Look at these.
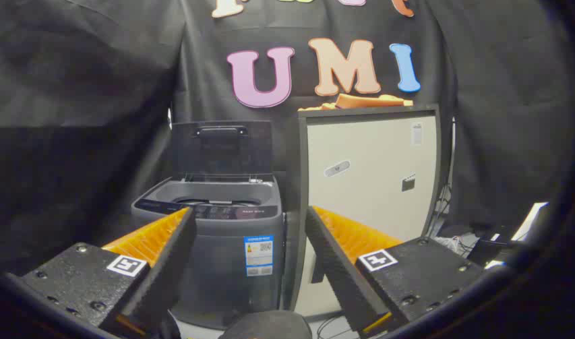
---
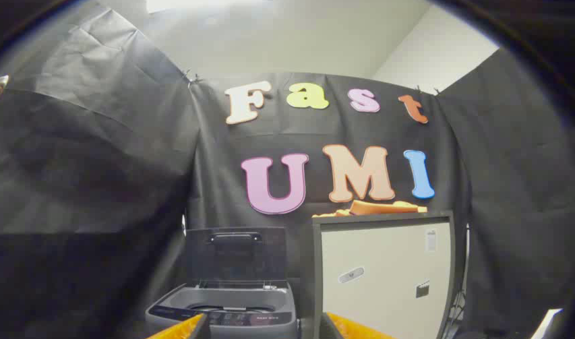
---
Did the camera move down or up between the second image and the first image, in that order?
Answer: Down.
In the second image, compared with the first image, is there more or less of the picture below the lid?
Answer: Less.
